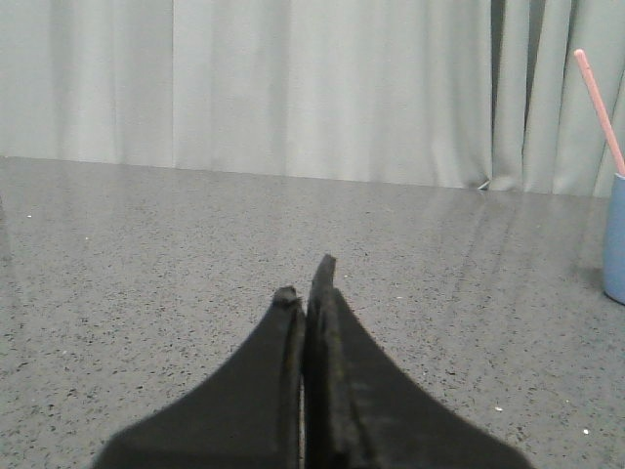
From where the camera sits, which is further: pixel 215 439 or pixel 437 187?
pixel 437 187

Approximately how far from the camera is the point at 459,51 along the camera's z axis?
0.735 m

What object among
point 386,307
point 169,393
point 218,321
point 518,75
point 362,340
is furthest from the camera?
point 518,75

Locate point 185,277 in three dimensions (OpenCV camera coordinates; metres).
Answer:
(-0.106, 0.054, 0.398)

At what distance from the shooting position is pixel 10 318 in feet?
1.047

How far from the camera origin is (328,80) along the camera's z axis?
29.58 inches

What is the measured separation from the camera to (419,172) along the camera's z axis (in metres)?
0.801

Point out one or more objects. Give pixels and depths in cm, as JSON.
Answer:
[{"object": "chopstick", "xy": [598, 108], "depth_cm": 39.8}]

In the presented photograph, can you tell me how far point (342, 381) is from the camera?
0.252 ft

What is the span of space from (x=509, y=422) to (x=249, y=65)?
0.622 metres

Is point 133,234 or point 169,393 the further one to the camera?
point 133,234

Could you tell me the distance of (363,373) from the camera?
0.080m

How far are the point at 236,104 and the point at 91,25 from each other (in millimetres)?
240

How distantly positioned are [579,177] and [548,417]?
65.2 cm

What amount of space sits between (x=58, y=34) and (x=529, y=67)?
72.7 centimetres

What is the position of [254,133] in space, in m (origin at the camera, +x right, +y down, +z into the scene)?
(-0.095, -0.128, 0.774)

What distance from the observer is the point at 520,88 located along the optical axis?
0.753 meters

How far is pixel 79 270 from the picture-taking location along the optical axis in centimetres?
39.8
